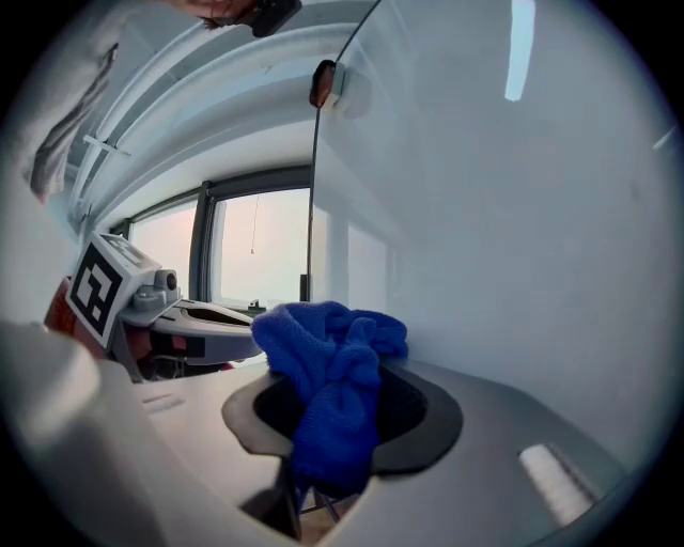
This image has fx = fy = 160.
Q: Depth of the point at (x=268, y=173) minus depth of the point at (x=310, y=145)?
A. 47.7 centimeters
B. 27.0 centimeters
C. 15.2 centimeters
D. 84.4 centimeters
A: C.
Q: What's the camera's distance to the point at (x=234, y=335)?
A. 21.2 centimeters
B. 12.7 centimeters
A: B.
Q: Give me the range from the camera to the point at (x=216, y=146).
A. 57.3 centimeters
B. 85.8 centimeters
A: A.
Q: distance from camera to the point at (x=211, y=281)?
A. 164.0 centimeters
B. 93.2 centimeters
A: B.
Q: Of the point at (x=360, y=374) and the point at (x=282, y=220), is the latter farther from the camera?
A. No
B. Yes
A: B.
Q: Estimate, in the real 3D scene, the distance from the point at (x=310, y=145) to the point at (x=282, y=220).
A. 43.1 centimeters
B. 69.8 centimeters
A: A.
